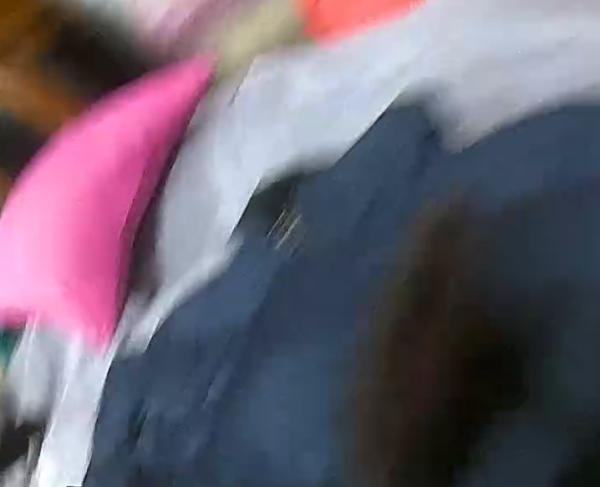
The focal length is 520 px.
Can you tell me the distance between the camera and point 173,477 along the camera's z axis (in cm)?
32.2

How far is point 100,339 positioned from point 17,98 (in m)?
0.61

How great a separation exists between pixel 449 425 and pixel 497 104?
247 mm

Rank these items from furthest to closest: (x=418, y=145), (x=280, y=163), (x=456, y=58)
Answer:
1. (x=280, y=163)
2. (x=456, y=58)
3. (x=418, y=145)

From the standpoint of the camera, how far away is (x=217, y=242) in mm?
571

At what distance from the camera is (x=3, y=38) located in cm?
83.4

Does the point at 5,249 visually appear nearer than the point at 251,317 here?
No

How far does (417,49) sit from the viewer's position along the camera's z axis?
48.4 centimetres

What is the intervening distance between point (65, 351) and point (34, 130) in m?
0.51

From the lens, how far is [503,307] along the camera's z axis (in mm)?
210

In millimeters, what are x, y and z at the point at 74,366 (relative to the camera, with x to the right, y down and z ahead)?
(-326, 170, 676)

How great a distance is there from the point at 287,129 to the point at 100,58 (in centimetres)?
65.3

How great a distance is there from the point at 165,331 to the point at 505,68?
1.189 feet

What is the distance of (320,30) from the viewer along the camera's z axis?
709 mm

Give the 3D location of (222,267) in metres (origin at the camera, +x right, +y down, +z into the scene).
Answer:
(-0.066, 0.020, 0.435)

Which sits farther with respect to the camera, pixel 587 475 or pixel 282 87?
pixel 282 87

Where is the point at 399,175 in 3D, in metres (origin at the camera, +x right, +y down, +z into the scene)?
(0.061, -0.043, 0.312)

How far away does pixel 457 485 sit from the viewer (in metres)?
0.18

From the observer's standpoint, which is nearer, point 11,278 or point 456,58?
point 456,58

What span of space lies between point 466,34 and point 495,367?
1.137 ft

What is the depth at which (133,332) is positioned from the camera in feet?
1.82

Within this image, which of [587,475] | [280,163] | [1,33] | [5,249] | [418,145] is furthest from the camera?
[1,33]

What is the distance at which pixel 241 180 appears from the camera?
0.57m
